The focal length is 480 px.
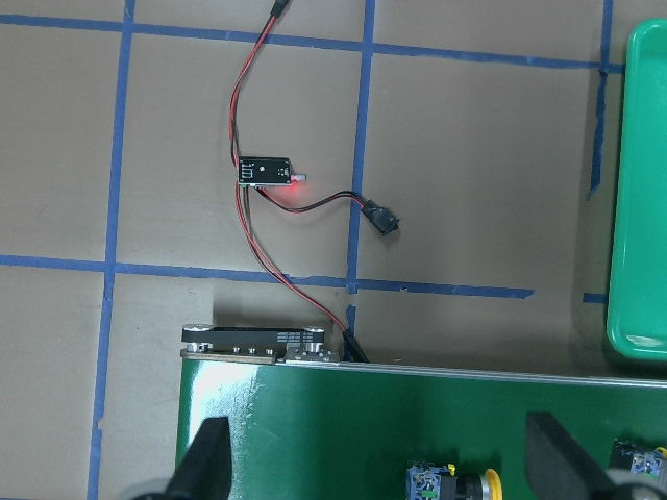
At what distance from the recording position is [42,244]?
1.566 feet

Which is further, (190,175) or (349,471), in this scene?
(190,175)

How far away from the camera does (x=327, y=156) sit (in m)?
0.488

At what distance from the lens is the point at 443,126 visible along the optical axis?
0.493 meters

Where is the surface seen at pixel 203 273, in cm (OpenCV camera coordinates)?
(-13.2, 2.1, 48.2)

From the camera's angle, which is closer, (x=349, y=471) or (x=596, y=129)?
(x=349, y=471)

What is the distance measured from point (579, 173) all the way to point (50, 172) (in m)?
0.534

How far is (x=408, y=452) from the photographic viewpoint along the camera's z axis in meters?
0.410

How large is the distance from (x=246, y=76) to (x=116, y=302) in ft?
0.855

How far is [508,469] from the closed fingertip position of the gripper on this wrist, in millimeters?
314

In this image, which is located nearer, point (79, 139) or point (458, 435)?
point (458, 435)

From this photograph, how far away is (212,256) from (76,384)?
183 millimetres

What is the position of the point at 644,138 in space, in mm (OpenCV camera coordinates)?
(318, -118, 497)

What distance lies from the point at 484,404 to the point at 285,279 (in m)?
0.216

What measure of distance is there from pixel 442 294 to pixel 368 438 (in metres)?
0.162

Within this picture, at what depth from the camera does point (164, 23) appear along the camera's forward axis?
484 millimetres

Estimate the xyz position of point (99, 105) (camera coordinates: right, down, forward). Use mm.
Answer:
(-236, -146, 481)

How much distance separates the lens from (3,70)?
47.8 centimetres

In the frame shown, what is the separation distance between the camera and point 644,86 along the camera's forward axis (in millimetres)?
497

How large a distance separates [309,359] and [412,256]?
15.1cm

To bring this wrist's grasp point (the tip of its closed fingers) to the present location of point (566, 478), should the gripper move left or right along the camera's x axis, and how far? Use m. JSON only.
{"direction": "right", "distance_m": 0.044}

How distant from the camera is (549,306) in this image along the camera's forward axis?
493 millimetres

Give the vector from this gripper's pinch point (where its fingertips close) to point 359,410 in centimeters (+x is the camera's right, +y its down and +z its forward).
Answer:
(0.7, 7.7, 24.9)

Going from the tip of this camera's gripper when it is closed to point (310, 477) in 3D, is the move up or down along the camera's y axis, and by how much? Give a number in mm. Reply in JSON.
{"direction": "down", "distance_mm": 133}

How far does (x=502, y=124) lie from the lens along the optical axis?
1.623ft
